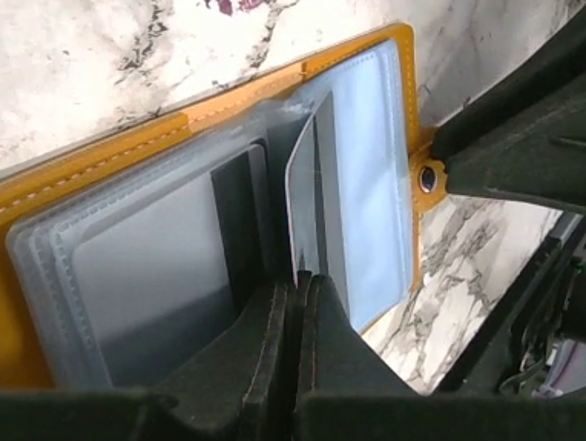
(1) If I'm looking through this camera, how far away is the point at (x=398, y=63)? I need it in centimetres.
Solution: It's 19.3 centimetres away.
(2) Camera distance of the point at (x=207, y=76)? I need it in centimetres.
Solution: It's roughly 13.8 centimetres from the lens.
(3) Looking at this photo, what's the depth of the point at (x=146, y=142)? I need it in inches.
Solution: It's about 4.9 inches away.
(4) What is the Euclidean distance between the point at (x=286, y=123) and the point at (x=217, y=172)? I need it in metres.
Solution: Estimated: 0.027 metres.
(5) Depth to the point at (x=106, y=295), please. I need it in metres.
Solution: 0.113 metres, roughly.
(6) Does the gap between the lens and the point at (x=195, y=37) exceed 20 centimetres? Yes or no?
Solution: No.
